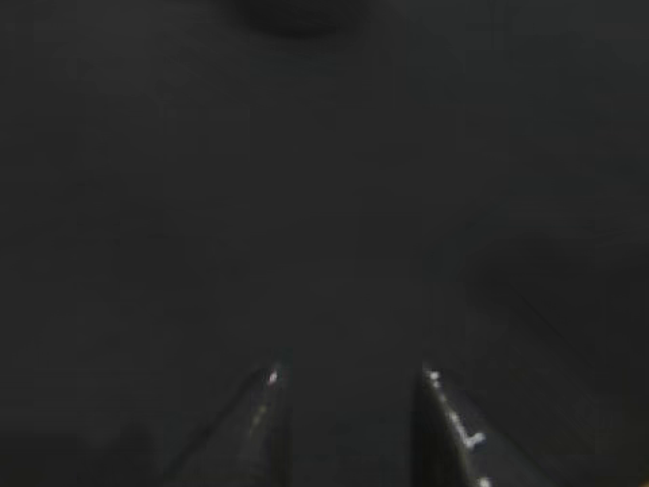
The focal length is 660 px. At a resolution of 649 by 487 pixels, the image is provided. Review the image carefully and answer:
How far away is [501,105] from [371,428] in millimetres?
193

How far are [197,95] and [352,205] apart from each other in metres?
0.108

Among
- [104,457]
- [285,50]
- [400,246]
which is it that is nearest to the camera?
[104,457]

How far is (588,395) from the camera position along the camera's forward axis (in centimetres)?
27.8

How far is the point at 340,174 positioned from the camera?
13.15 inches

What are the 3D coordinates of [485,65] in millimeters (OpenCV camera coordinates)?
(92, -102, 378)

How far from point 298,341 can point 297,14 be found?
209 millimetres

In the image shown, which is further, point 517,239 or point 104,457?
point 517,239

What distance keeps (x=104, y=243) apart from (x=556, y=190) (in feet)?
0.726

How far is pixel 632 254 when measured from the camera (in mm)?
315

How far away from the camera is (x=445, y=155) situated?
0.343 m

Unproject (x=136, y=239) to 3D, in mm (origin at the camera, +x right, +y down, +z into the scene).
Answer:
(-87, -2, 311)

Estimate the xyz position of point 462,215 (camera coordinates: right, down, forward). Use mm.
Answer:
(67, -14, 324)

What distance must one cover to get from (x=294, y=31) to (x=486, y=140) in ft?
0.426

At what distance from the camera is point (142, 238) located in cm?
31.1

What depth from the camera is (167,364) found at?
0.918 ft

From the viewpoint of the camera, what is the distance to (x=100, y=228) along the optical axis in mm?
313

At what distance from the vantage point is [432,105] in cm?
36.0

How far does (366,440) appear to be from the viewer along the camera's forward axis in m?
0.266

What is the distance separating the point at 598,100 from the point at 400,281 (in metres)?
0.163

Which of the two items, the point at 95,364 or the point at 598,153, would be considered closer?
the point at 95,364

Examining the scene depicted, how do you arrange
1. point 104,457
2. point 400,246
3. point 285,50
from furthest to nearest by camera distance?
point 285,50
point 400,246
point 104,457
